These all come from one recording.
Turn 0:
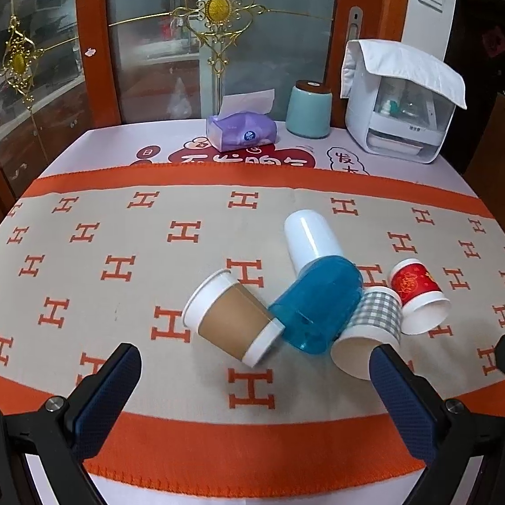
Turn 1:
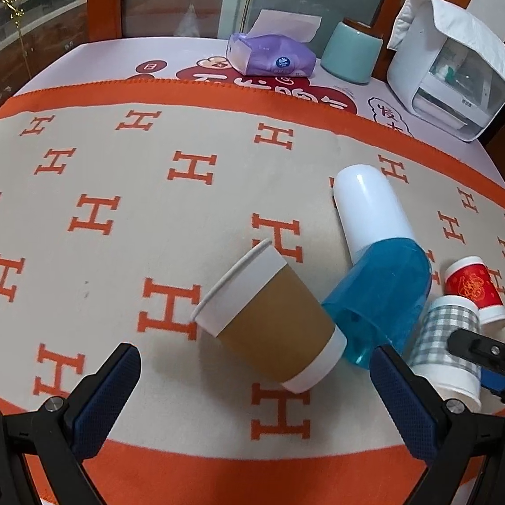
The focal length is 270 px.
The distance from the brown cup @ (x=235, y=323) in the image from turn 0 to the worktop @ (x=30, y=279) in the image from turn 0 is thirty-four centimetres.
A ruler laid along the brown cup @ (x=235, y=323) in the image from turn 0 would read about nine centimetres.
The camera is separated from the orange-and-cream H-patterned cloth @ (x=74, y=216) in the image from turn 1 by twenty-two centimetres.
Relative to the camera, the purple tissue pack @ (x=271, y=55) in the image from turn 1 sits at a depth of thirty-five centimetres.
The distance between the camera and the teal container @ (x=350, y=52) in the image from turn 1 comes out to thirty-nine centimetres.
